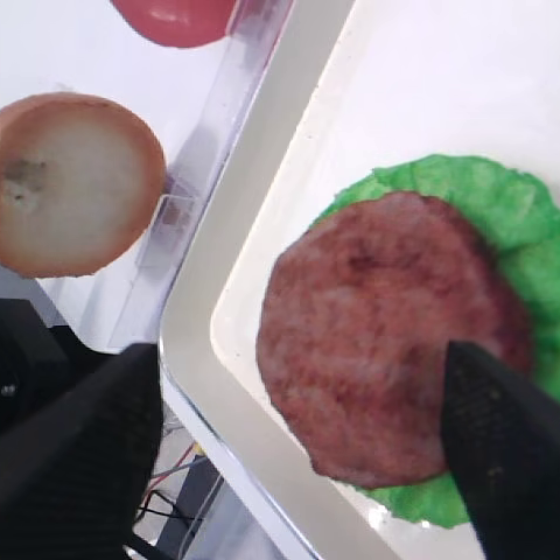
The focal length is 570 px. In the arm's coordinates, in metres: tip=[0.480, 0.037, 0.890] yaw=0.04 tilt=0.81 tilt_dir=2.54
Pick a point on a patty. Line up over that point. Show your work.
Patty: pixel (380, 334)
Going straight down, the gripper lands at: (414, 361)
Gap right in the picture ≈ -0.011 m
Gap up in the picture ≈ 0.007 m
Picture right, in the arm's axes = (cos(yaw), sin(yaw)) = (cos(0.04), sin(0.04)) = (0.999, 0.040)
Picture up, in the arm's axes = (-sin(yaw), cos(yaw)) = (-0.040, 0.999)
Move = gap right × picture right + gap up × picture up = -0.011 × (0.999, 0.040) + 0.007 × (-0.040, 0.999) = (-0.011, 0.007) m
Target = tip + move = (0.480, 0.037) + (-0.011, 0.007) = (0.469, 0.044) m
Length of the move = √((-0.011)² + 0.007²) = 0.013 m
Lined up before the move (within 0.02 m)? 0.013 < 0.02, so yes
